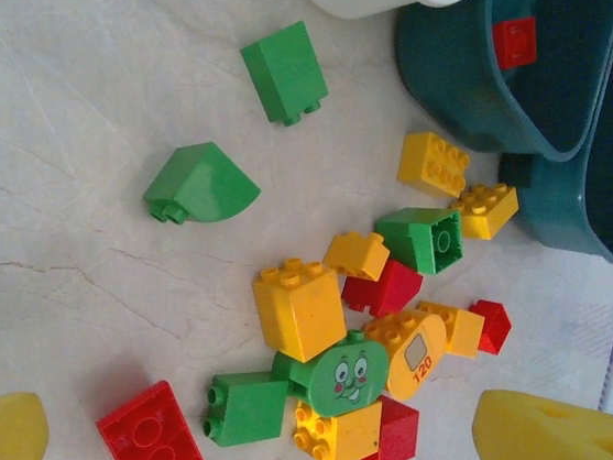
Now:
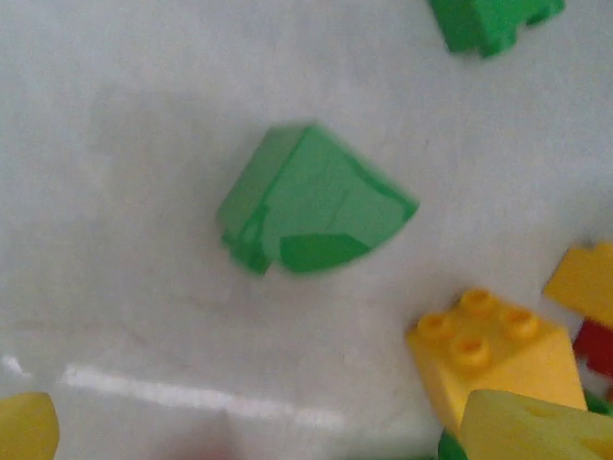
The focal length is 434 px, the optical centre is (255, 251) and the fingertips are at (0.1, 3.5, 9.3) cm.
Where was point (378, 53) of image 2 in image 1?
[233, 116]
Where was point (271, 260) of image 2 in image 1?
[188, 214]
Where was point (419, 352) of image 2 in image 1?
[260, 290]
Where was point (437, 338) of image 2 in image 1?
[271, 276]
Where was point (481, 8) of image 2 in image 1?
[283, 100]
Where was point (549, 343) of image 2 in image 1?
[327, 277]
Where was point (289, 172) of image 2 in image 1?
[201, 165]
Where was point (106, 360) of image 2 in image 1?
[63, 293]
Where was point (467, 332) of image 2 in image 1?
[287, 273]
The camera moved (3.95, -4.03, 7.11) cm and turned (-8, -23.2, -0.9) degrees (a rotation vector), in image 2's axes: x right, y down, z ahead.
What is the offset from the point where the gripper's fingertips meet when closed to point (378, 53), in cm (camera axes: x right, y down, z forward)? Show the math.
Match in image 1: (233, 116)
Lens distortion: small
Corrected for the turn = (233, 116) rotated by (8, 23.2, 0.9) degrees = (423, 34)
Parallax in x = 423 − 378 = 45 px
Pixels from centre = 423 − 255 = 168 px
Depth = (focal length × move right − pixels from centre × move ahead) ÷ parallax = (434 × 3.95 − 168 × 7.11) ÷ 45 = (1714.3 − 1194.48) ÷ 45 = 519.82 ÷ 45 = 11.6 cm
Right of the camera = (x − centre x) × depth ÷ focal length = (378 − 255) × 11.6 ÷ 434 = 3.3 cm
Down from the camera = (y − centre y) × depth ÷ focal length = (53 − 251) × 11.6 ÷ 434 = -5.3 cm
Offset = (right, down, depth) − fingertips = (3.3, -5.3, 11.6) − (0.1, 3.5, 9.3) = (3.2, -8.8, 2.3) cm
Between the fingers? no
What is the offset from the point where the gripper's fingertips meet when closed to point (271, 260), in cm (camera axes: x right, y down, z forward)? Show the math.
Match in image 1: (188, 214)
Lens distortion: small
Corrected for the turn = (188, 214) rotated by (8, 23.2, 0.9) degrees = (369, 150)
Parallax in y = 150 − 260 = -110 px
Pixels from centre = 150 − 251 = -101 px
Depth = (focal length × move down − pixels from centre × move ahead) ÷ parallax = (434 × (-4.03) − (-101) × 7.11) ÷ (-110) = (-1749.02 − (-718.11)) ÷ (-110) = -1030.91 ÷ (-110) = 9.4 cm
Right of the camera = (x − centre x) × depth ÷ focal length = (271 − 255) × 9.4 ÷ 434 = 0.3 cm
Down from the camera = (y − centre y) × depth ÷ focal length = (260 − 251) × 9.4 ÷ 434 = 0.2 cm
Offset = (right, down, depth) − fingertips = (0.3, 0.2, 9.4) − (0.1, 3.5, 9.3) = (0.2, -3.3, 0.1) cm
Between the fingers? no
